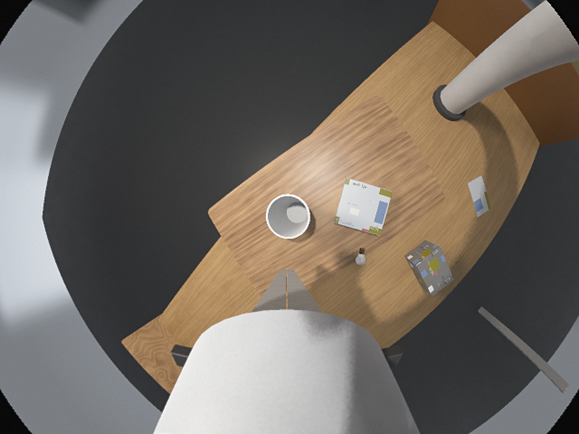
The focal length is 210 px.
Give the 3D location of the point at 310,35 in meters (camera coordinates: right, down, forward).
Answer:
(0.164, -1.396, 1.181)

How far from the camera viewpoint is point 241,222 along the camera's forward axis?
0.458 meters

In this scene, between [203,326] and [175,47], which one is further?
[175,47]

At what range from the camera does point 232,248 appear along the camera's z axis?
46.7 centimetres

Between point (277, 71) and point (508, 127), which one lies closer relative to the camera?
point (508, 127)

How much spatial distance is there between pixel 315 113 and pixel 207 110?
0.818 m

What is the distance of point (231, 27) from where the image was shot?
1.283 metres

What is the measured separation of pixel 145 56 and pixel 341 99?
2.278 m

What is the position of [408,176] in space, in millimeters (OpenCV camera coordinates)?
(248, -84, 383)

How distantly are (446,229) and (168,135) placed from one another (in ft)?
6.173

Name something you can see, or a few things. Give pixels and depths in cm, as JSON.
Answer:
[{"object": "card", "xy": [479, 195], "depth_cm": 35.0}, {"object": "bulb", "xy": [361, 257], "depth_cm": 39.8}, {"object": "cup", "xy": [288, 216], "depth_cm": 43.3}, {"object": "box", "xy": [363, 206], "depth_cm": 38.6}]

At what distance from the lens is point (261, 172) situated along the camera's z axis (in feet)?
1.443

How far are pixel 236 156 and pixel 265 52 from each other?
87.4 cm

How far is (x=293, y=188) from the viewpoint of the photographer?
430 millimetres

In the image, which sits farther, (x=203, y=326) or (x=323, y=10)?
(x=323, y=10)

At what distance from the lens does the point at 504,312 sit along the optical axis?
1.039 metres

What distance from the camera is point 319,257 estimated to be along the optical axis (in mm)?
432

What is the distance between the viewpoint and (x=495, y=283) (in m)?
1.063
